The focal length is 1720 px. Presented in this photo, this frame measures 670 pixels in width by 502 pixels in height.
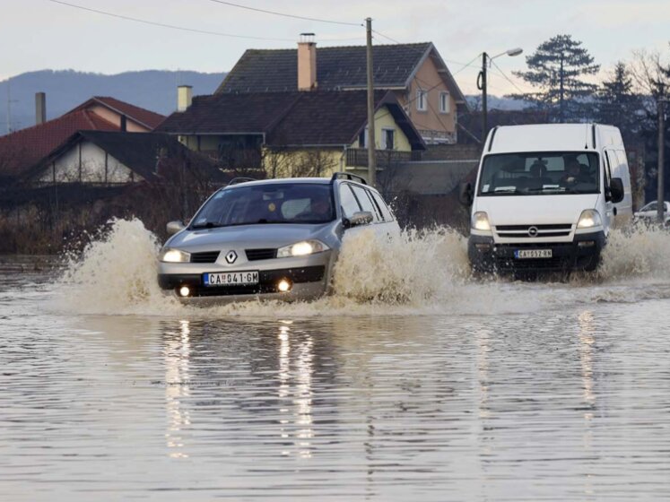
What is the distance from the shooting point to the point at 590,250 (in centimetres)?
2482

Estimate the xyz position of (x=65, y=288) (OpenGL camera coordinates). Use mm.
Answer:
(-3261, -451, -20755)

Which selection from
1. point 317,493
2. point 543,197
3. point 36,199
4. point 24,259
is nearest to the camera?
point 317,493

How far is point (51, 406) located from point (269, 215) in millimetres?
9014

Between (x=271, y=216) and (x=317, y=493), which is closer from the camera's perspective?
(x=317, y=493)

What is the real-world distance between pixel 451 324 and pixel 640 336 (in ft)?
6.55

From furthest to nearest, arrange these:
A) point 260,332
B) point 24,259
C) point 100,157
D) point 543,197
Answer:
1. point 100,157
2. point 24,259
3. point 543,197
4. point 260,332

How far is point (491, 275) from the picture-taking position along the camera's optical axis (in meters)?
25.4

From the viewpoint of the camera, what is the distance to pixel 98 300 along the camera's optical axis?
19.5 m

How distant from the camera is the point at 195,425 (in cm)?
926

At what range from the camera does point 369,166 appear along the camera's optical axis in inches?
1748

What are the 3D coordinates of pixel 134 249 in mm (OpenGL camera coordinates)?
(-2254, 15, -19315)

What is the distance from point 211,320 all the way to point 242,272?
2.20ft

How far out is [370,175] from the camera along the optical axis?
43.9 m

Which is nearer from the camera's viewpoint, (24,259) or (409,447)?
(409,447)

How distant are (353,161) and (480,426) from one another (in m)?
69.9

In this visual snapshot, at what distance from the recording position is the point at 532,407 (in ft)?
32.8

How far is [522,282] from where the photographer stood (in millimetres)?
24788

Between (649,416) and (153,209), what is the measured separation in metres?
32.6

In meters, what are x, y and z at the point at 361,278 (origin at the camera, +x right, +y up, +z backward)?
(0.28, -0.29, -18.16)

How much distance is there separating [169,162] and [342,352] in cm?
3238

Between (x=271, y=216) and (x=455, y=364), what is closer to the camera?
(x=455, y=364)

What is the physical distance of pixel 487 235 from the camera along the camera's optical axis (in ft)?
82.7
